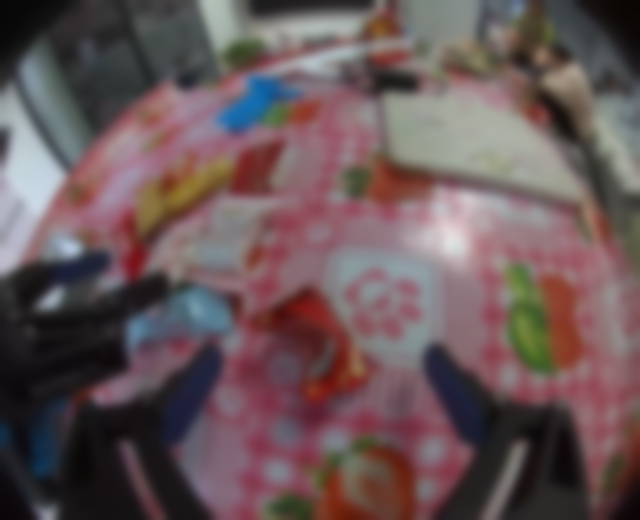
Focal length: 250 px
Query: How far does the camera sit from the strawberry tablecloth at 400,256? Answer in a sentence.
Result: The strawberry tablecloth at 400,256 is at a depth of 6.1 in.
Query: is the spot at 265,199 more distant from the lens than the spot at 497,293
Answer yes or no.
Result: yes
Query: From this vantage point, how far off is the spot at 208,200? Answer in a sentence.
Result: From the viewpoint of this photo, the spot at 208,200 is 8.2 in away.
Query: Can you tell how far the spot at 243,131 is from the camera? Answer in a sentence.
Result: The image puts the spot at 243,131 at a depth of 10.5 in.
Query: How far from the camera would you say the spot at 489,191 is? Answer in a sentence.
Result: The distance from the camera to the spot at 489,191 is 7.0 in.
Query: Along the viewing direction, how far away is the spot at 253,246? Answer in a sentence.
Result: Looking through the camera, the spot at 253,246 is about 6.3 in away.
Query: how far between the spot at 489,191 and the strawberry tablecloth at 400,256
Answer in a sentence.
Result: The spot at 489,191 and the strawberry tablecloth at 400,256 sit about 4.7 in from each other.
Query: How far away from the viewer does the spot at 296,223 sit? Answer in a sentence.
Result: The image puts the spot at 296,223 at a depth of 7.0 in.
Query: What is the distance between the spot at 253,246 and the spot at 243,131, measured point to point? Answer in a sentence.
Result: The spot at 253,246 and the spot at 243,131 sit about 7.9 in from each other.
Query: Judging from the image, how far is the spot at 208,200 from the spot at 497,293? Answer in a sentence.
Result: The actual distance between the spot at 208,200 and the spot at 497,293 is close to 9.8 in.
